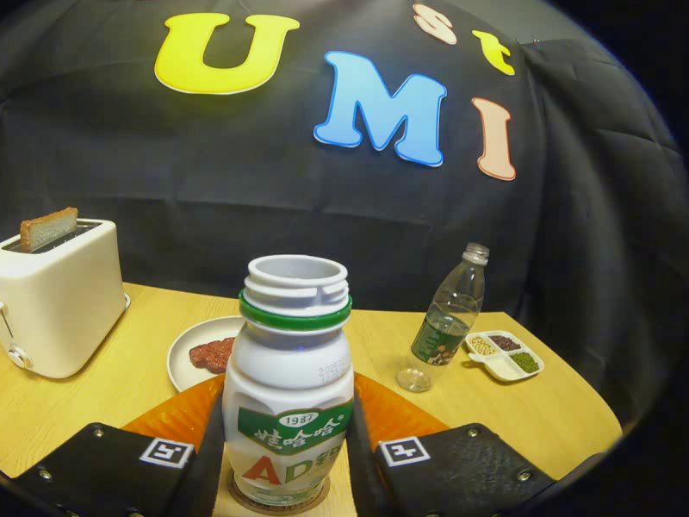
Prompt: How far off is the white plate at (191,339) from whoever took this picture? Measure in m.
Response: The depth is 0.325 meters.

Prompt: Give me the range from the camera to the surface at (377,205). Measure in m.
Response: Estimated at 0.633 meters.

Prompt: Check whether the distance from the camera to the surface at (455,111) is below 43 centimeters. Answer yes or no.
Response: no

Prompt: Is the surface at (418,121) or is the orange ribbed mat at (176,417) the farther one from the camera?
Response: Farther: the surface at (418,121)

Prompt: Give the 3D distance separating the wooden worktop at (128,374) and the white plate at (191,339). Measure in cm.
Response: I'd say 10.7 centimeters.

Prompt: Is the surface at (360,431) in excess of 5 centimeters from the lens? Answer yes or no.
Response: yes

